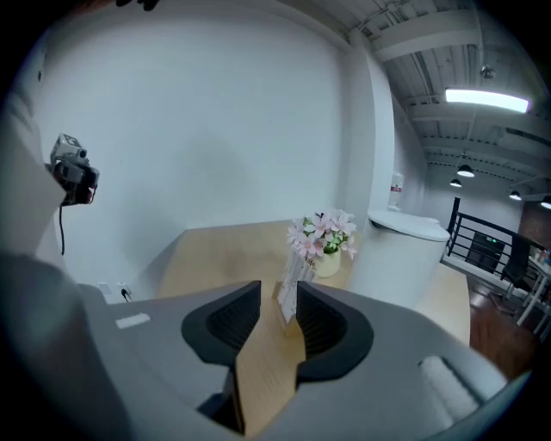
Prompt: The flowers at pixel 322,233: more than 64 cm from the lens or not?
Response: No.

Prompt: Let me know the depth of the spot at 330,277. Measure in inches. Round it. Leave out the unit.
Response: 14

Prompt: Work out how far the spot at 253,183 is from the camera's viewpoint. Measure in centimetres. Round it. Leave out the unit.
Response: 71

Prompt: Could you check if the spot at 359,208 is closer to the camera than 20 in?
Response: No.

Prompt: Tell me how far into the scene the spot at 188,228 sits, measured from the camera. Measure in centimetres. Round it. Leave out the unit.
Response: 62

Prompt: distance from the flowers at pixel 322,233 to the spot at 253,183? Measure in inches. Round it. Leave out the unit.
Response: 21

